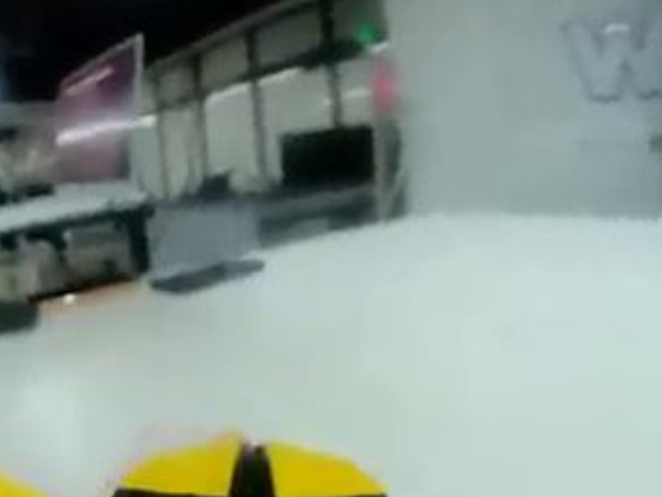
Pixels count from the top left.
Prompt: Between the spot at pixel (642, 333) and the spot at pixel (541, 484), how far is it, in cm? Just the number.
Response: 23.5

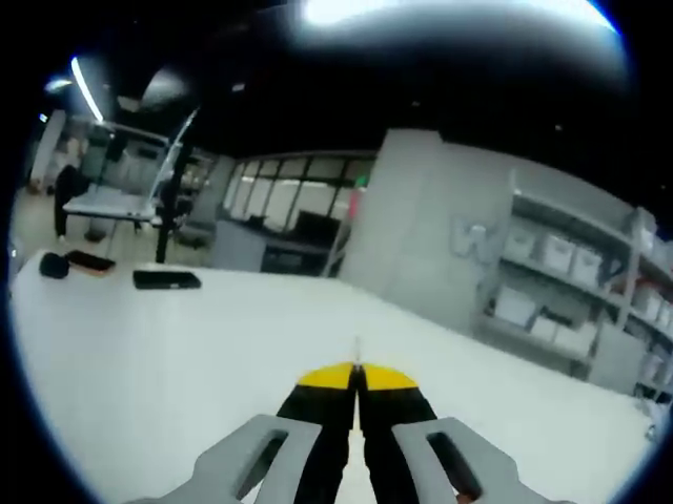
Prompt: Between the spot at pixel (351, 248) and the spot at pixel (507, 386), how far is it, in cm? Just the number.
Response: 292.9

